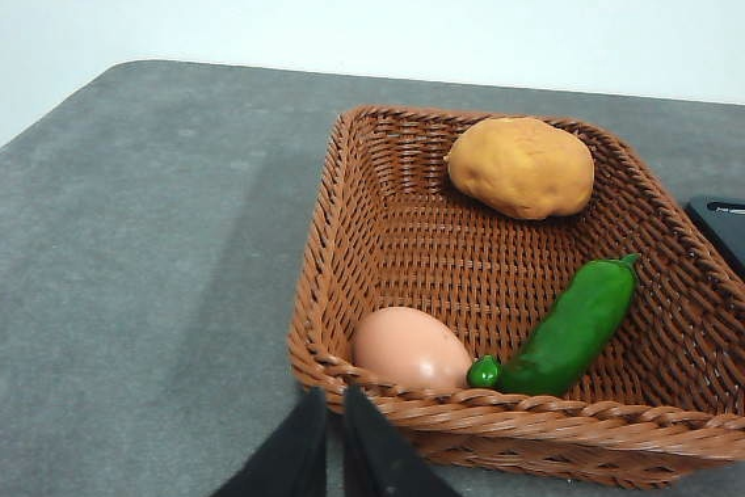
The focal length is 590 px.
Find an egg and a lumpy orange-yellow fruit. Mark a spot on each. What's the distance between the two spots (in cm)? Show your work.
Egg: at (402, 344), depth ≈ 24.3 cm
Lumpy orange-yellow fruit: at (525, 167), depth ≈ 37.1 cm
Offset across the image ≈ 12.9 cm
Depth offset = 37.1 − 24.3 = 12.8 cm
Total distance = √(offset across the image² + depth offset²) = √(12.9² + 12.8²) = 18.2 cm
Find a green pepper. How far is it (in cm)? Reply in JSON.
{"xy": [589, 311], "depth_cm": 28.1}
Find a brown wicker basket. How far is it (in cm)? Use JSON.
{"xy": [656, 411], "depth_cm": 19.7}
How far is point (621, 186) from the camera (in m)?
0.37
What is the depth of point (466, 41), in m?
0.69
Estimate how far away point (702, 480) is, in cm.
25.3
